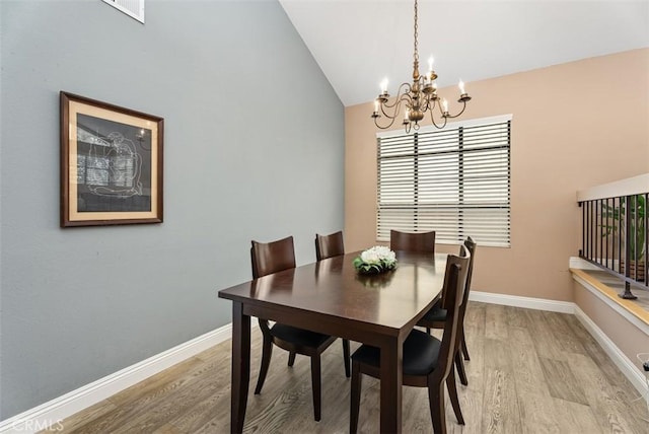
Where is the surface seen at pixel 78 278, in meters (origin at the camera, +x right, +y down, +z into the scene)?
(-1.41, 0.35, 1.69)

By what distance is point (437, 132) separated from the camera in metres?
3.97

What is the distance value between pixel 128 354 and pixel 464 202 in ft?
12.4

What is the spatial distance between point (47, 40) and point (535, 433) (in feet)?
10.8

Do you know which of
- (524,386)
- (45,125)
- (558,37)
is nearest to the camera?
(45,125)

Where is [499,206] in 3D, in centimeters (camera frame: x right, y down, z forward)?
(215, -13, 361)

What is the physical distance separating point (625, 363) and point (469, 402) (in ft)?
4.07

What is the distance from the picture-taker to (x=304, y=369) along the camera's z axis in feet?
7.07

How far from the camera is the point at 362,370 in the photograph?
1.37m

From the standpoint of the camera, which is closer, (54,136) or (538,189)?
(54,136)

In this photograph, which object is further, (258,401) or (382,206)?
(382,206)

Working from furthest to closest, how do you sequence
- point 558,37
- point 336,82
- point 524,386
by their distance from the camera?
point 336,82 → point 558,37 → point 524,386

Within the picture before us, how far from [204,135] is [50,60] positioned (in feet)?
3.28

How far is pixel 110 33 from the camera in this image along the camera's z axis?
181 cm

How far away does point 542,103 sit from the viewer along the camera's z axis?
133 inches

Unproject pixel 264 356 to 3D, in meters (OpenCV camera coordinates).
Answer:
(-0.38, 0.88, 1.85)

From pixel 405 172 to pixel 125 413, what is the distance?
384 cm

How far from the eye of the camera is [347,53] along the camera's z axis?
12.4 feet

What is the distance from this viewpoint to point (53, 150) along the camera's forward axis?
5.17 ft

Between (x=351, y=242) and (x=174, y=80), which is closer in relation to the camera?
(x=174, y=80)

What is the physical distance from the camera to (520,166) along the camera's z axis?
137 inches

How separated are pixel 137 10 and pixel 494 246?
4.13 meters

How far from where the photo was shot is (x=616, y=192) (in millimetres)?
2301
